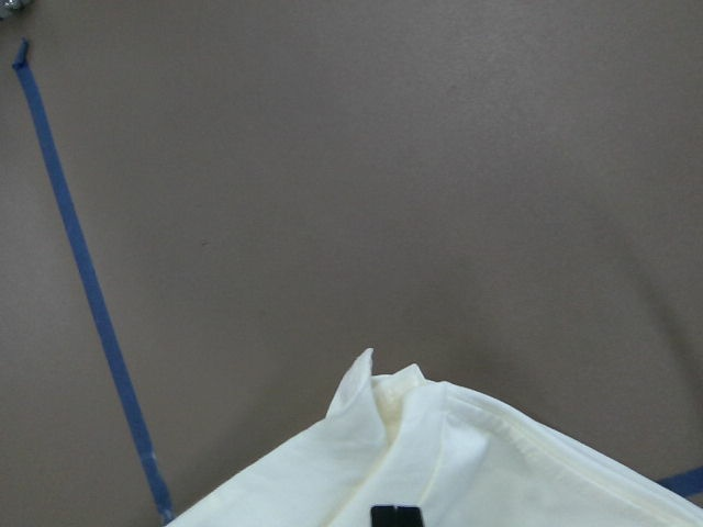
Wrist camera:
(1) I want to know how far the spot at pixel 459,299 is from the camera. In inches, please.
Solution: 9.4 inches
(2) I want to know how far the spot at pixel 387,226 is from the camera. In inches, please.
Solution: 9.9 inches
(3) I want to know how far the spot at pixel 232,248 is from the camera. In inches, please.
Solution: 10.7 inches
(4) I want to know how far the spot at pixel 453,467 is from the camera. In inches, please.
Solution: 8.4 inches
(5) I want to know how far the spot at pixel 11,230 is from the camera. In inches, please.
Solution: 12.2 inches
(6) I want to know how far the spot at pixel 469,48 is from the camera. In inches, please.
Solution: 9.7 inches
